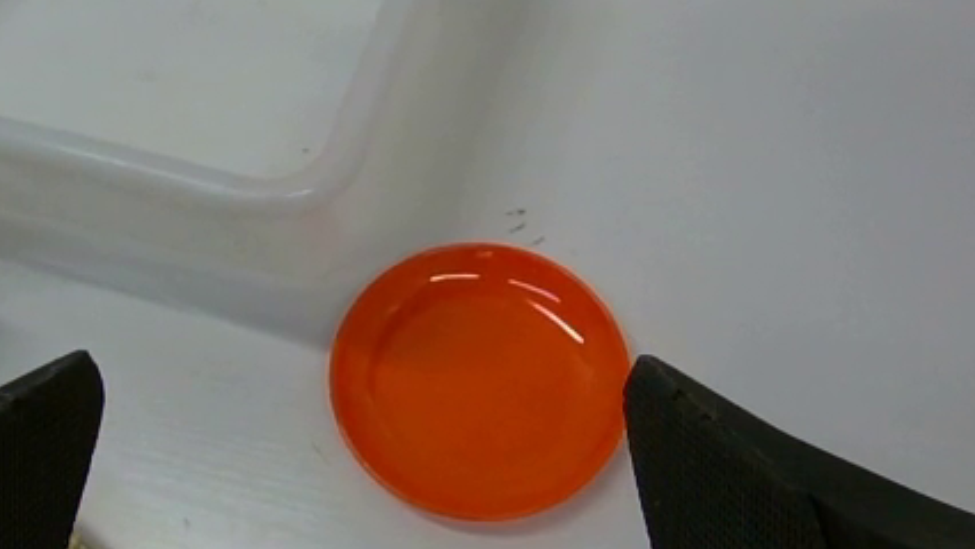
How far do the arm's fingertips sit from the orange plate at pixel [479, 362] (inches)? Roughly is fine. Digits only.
13
